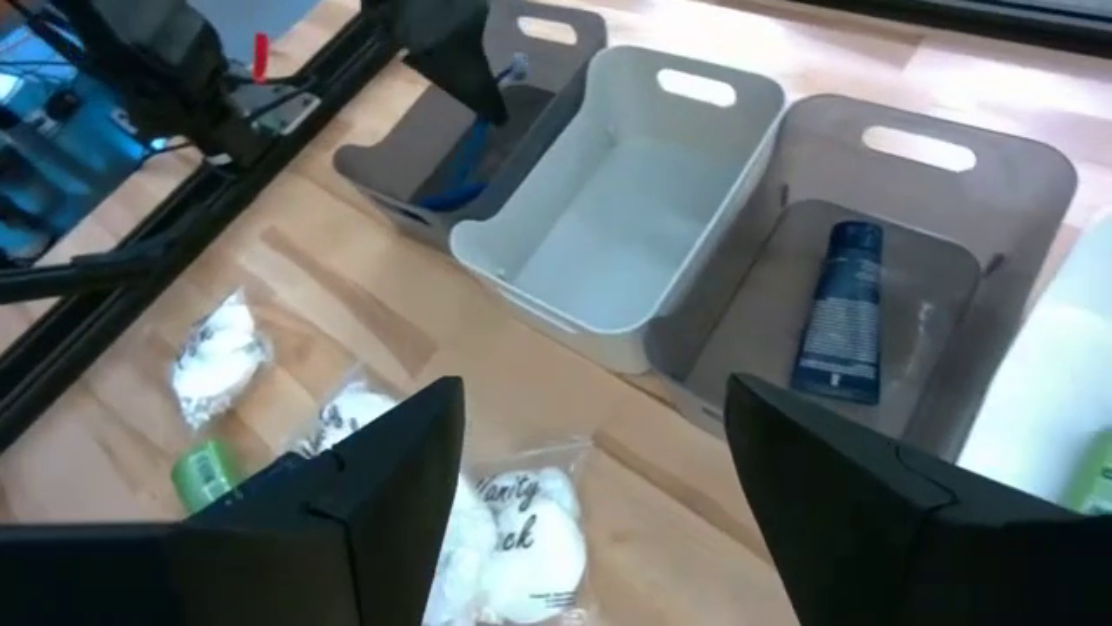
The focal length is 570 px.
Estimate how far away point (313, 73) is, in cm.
59.9
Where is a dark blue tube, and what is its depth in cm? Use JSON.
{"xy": [836, 371], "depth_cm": 31.5}
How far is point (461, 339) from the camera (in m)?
0.406
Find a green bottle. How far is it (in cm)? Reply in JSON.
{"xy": [1083, 498], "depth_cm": 24.7}
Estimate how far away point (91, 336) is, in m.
0.495
